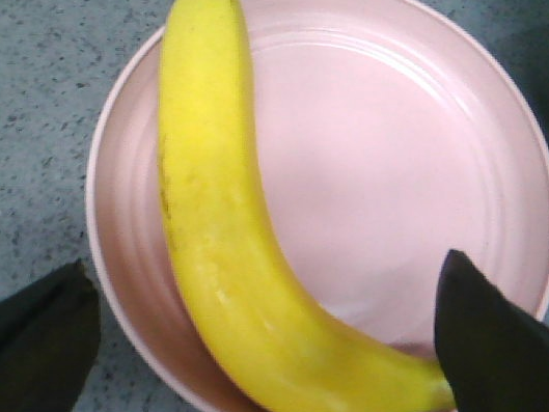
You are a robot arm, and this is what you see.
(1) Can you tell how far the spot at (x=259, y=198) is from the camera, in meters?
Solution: 0.189m
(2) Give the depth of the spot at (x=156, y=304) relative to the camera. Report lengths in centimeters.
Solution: 19.4cm
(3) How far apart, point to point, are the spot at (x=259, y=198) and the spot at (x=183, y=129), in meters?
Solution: 0.038m
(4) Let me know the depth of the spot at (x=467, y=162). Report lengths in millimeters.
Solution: 237mm
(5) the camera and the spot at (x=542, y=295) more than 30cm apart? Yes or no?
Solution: no
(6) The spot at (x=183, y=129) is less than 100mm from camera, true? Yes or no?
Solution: no
